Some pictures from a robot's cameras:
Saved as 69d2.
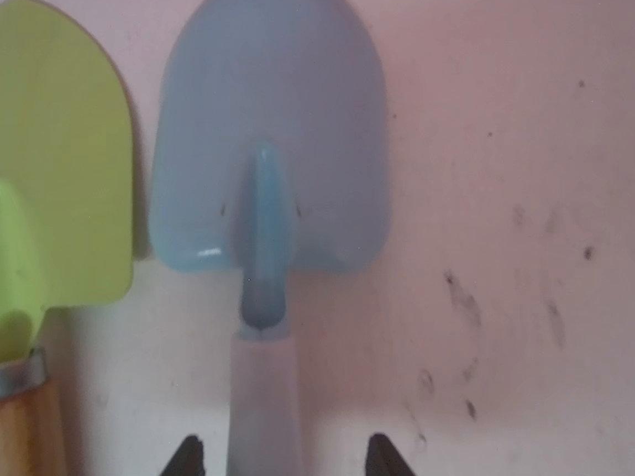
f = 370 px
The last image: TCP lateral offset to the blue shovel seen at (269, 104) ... 4 mm to the left
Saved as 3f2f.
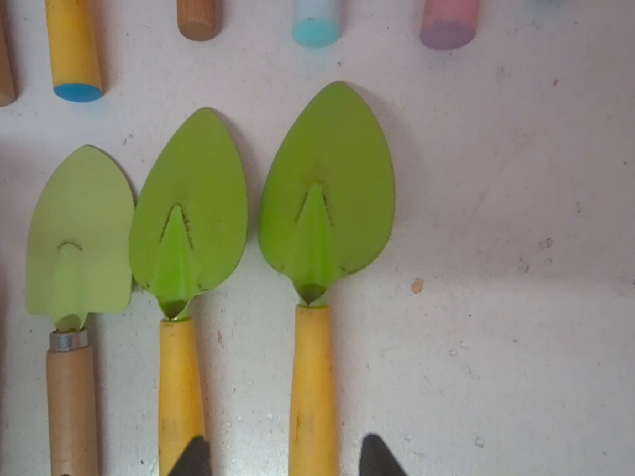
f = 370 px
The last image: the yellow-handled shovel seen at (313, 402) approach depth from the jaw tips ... 62 mm
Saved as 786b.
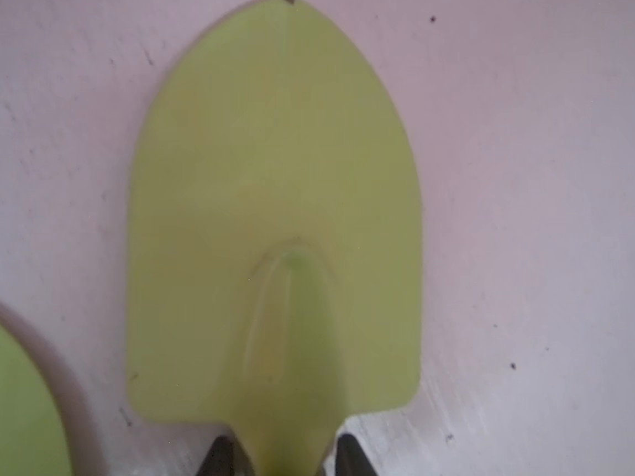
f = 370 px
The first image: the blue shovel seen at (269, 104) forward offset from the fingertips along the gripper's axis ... 38 mm
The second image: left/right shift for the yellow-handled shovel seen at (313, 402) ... 13 mm to the right
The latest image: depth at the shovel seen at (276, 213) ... 90 mm
